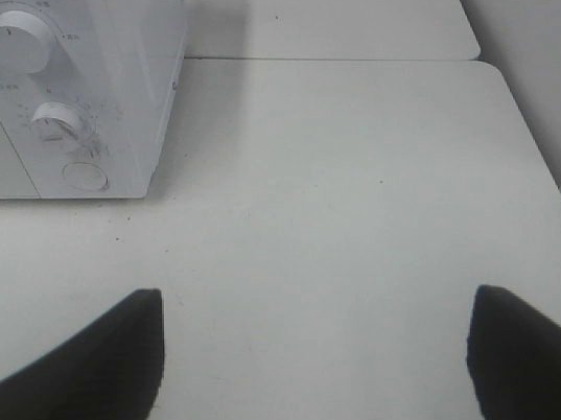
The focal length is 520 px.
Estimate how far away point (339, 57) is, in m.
0.67
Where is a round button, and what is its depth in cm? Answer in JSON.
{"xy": [21, 42], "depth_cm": 33.4}
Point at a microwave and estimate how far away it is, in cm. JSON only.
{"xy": [84, 35], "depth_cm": 35.0}
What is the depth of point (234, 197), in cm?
50.3
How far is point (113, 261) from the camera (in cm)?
44.9
